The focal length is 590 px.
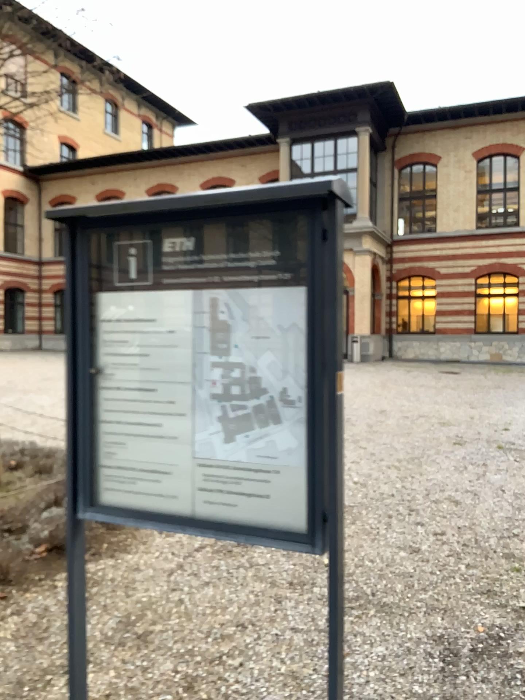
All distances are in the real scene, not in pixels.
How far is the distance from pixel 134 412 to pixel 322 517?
2.53 feet

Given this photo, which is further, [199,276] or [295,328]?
[199,276]

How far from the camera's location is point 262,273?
1942mm

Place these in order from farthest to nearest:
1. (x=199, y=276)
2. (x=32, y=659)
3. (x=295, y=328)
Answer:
(x=32, y=659) → (x=199, y=276) → (x=295, y=328)

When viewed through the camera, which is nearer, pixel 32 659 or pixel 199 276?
pixel 199 276

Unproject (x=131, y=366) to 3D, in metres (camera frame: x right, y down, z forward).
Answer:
(-0.47, 0.09, 2.15)

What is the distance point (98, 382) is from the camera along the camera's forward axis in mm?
2207

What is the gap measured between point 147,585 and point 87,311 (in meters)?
1.93

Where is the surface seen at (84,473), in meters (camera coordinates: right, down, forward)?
(-0.67, 0.49, 2.23)

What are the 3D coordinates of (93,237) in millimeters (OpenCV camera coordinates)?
(-627, -389, 2195)

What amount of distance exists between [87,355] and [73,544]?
0.72 m

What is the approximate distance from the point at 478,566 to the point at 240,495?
2442 mm

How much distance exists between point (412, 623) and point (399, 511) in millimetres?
1709

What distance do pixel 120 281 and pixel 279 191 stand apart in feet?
2.38

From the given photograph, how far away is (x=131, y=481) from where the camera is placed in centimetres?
216

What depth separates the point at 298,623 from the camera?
9.84 ft

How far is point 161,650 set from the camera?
276 cm

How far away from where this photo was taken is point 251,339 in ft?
6.41

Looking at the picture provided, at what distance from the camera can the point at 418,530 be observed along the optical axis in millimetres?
4320

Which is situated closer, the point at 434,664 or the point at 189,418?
the point at 189,418

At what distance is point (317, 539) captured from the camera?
6.15 feet

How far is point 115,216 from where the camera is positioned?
6.94ft

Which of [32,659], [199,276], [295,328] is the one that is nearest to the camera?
[295,328]
